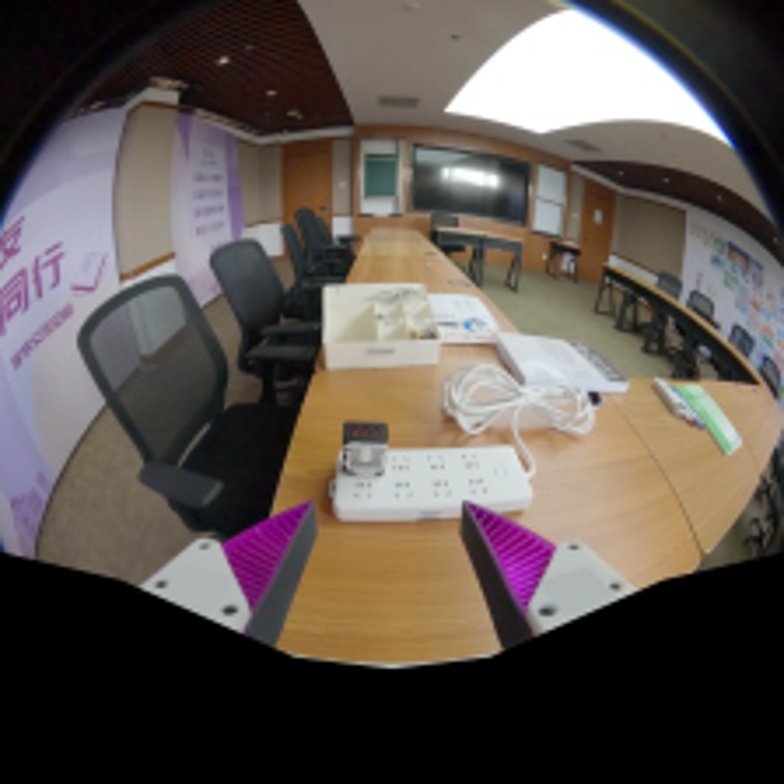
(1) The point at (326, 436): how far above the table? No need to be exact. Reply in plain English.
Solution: It's 0 cm up.
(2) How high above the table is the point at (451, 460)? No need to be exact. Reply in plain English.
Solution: It's 3 cm up.
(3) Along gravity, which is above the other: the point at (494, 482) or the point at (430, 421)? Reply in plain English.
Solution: It's the point at (494, 482).
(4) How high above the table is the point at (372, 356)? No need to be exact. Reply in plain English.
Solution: Its height is 2 cm.
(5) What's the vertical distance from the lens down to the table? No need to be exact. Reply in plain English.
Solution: The camera is at 29 cm.
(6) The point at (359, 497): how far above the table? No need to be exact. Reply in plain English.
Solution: It's 3 cm up.
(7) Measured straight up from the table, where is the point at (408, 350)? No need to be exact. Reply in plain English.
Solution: Its height is 3 cm.
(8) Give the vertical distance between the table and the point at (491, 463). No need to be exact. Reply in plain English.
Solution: It's 3 cm up.
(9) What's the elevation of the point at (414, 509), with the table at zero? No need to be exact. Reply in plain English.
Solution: It's 2 cm up.
